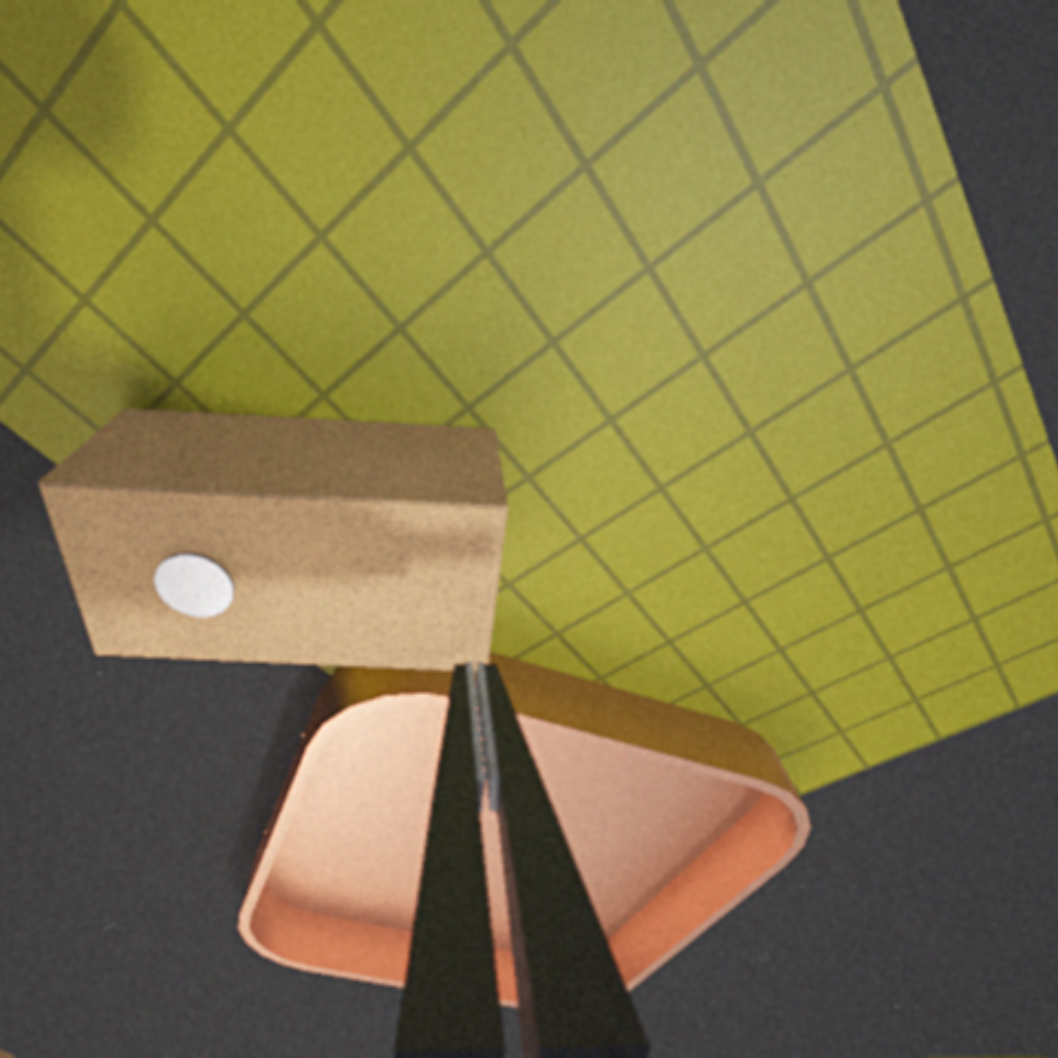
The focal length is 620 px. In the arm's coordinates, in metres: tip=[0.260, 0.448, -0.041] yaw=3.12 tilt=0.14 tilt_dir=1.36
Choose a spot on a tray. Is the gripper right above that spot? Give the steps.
Tray: at (609, 805)
Going straight down, the gripper lands at: (468, 558)
Gap right in the picture ≈ 0.079 m
Gap up in the picture ≈ -0.189 m
Picture right, in the arm's axes = (cos(yaw), sin(yaw)) = (cos(3.12), sin(3.12)) = (-1.000, 0.022)
Picture up, in the arm's axes = (-sin(yaw), cos(yaw)) = (-0.022, -1.000)
Move = gap right × picture right + gap up × picture up = 0.079 × (-1.000, 0.022) + (-0.189) × (-0.022, -1.000) = (-0.075, 0.191) m
Goal = tip + move = (0.260, 0.448) + (-0.075, 0.191) = (0.185, 0.639) m
Distance to move = √((-0.075)² + 0.191²) = 0.205 m
Lined up (within 0.02 m)? 0.205 ≥ 0.02, so no
